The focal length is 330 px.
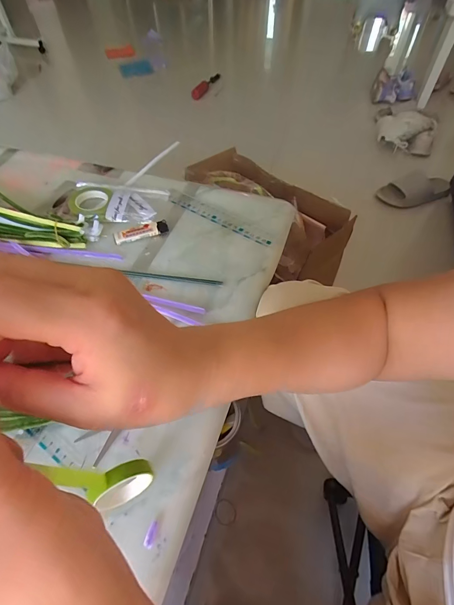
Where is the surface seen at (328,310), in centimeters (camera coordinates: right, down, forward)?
(8.7, 0.7, 28.4)

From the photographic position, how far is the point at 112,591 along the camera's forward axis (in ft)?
0.42

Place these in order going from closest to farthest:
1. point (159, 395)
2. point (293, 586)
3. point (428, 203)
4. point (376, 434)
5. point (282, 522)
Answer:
point (159, 395) < point (376, 434) < point (293, 586) < point (282, 522) < point (428, 203)

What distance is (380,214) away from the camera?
46.63 inches

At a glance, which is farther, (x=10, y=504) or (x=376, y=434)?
(x=376, y=434)

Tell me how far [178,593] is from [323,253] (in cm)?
61.0

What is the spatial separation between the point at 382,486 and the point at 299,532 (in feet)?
1.07

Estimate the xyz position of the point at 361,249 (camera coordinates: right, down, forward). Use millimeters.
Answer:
(496, -197, 1215)

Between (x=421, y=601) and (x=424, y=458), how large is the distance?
5.32 inches

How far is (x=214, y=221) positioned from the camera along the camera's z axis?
502mm

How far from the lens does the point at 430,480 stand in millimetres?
374

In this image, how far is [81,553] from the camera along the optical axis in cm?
12.6

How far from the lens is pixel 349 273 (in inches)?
49.05

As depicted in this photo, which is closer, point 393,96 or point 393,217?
point 393,217

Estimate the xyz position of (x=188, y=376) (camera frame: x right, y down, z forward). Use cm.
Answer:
(-2.0, 3.8, 16.8)

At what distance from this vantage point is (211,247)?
47.0cm

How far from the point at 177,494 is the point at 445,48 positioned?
2115mm

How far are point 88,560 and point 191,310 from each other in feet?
0.95

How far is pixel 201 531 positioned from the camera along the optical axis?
21.50 inches

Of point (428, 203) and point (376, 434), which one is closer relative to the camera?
point (376, 434)

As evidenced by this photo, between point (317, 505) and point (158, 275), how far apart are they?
1.814 feet

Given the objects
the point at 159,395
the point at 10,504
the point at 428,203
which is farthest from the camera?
the point at 428,203

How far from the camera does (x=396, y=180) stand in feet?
4.78
